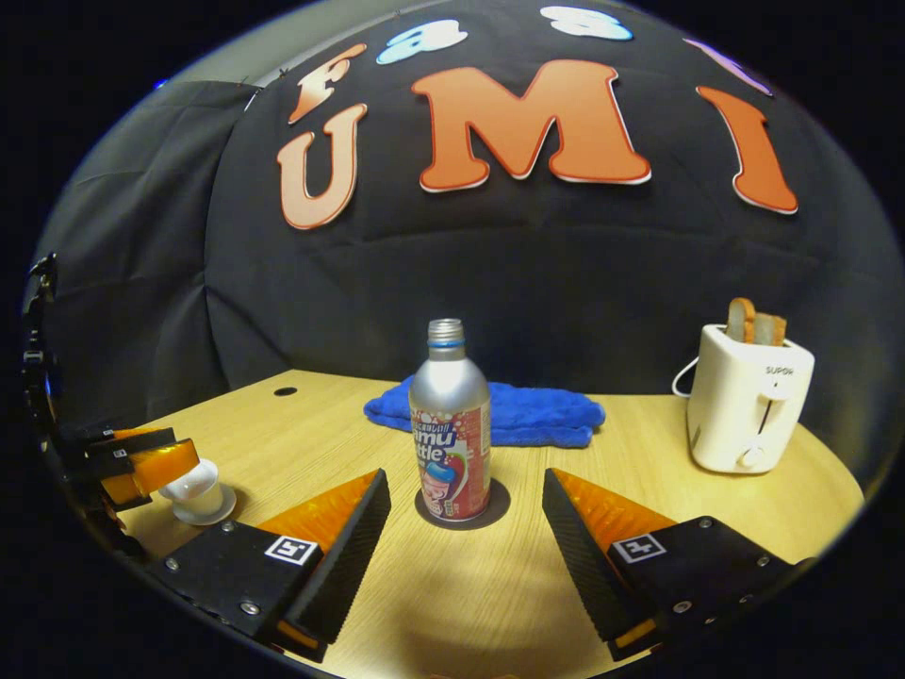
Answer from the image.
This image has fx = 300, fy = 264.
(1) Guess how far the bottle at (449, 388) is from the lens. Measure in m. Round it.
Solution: about 0.20 m
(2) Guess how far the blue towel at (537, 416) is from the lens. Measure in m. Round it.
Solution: about 0.38 m
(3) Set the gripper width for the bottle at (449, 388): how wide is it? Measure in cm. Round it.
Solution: about 6 cm
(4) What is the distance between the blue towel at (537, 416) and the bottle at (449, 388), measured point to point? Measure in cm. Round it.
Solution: about 22 cm
